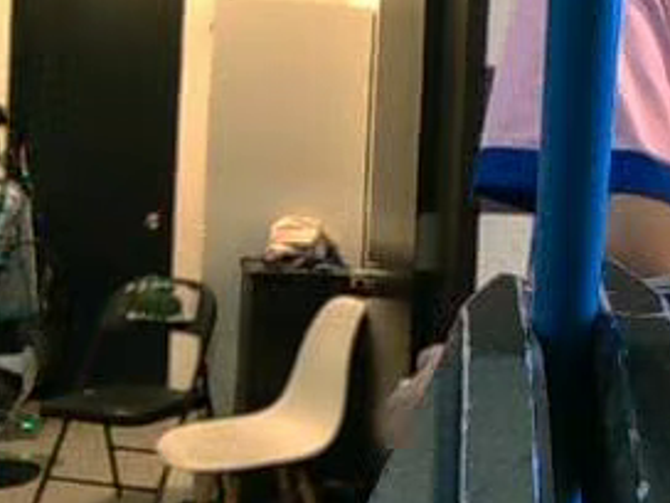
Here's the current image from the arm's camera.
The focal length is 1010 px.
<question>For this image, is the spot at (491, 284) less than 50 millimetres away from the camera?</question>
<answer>no</answer>
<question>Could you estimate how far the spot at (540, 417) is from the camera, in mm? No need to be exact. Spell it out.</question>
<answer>seventy-seven millimetres</answer>
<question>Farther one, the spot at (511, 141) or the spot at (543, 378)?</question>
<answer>the spot at (511, 141)</answer>
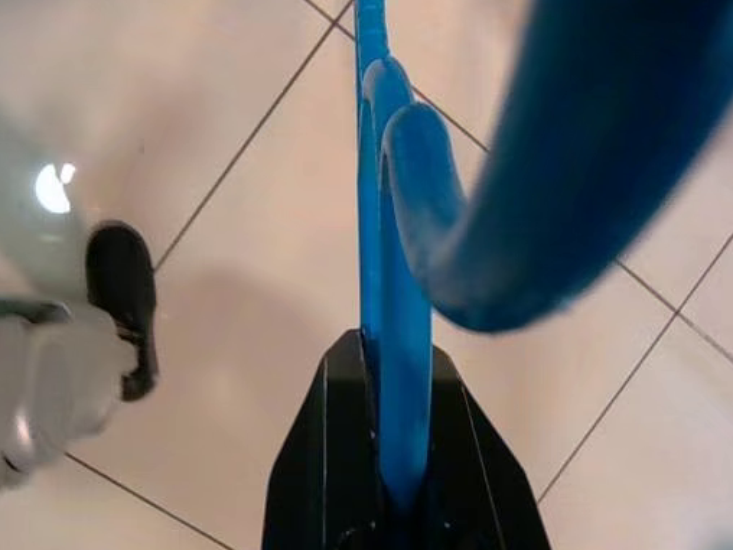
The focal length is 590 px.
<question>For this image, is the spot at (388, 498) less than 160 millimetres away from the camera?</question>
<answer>yes</answer>
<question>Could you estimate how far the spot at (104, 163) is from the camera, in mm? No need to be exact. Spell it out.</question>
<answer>five hundred ninety millimetres</answer>
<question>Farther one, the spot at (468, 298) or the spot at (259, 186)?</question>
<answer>the spot at (259, 186)</answer>
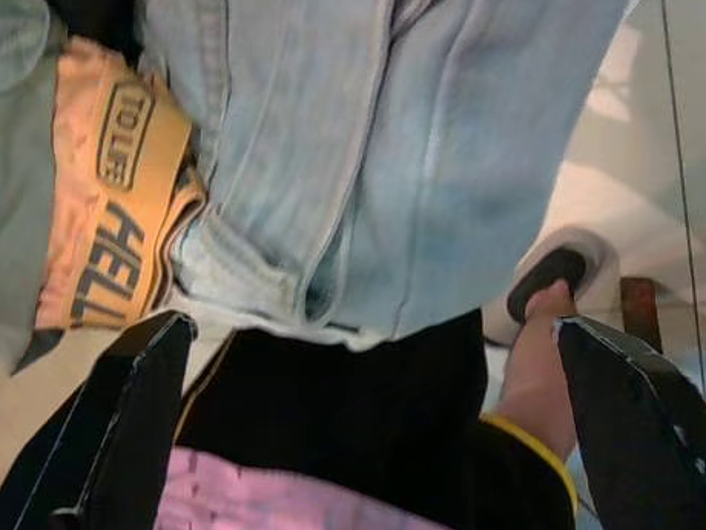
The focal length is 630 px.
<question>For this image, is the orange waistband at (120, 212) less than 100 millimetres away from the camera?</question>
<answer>no</answer>
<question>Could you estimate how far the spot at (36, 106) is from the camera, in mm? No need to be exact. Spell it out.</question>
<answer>two hundred thirteen millimetres</answer>
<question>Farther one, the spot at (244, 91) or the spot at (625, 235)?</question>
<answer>the spot at (625, 235)</answer>
